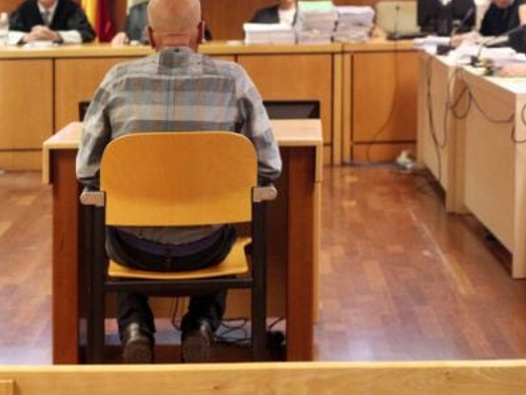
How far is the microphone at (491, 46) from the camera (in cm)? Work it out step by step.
Edges: (475, 42), (509, 42)
Physical size across the view ~ 19.1 cm
Apparent size = 509 - 475 = 34 px
Focal length ~ 1320 px
Distance = focal length * physical size / apparent size = 1320 * 19.1 / 34 = 741.5 cm
